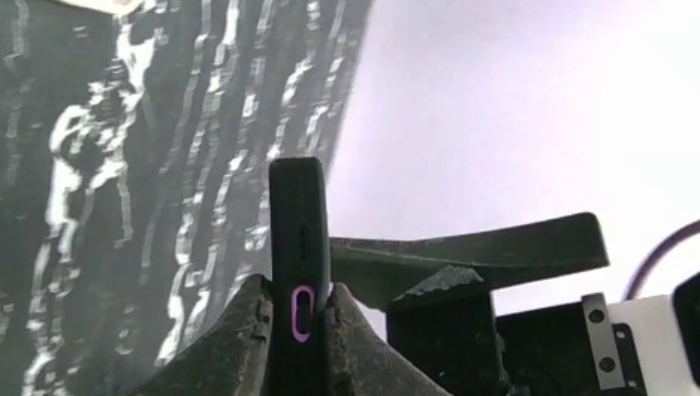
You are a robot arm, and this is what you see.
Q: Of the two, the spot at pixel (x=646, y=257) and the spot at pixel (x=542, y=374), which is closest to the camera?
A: spot at pixel (x=542, y=374)
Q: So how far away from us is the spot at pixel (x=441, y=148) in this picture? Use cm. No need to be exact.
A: 78
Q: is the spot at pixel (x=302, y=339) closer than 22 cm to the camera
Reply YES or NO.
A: YES
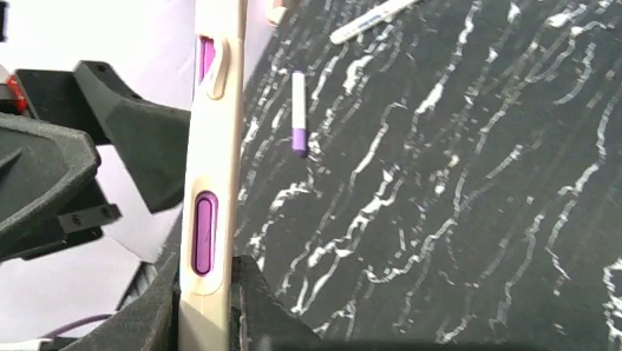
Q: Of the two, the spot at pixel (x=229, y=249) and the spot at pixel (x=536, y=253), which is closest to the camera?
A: spot at pixel (x=229, y=249)
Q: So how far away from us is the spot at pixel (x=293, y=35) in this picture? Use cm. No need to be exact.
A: 69
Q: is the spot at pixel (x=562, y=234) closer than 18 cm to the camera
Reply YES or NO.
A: NO
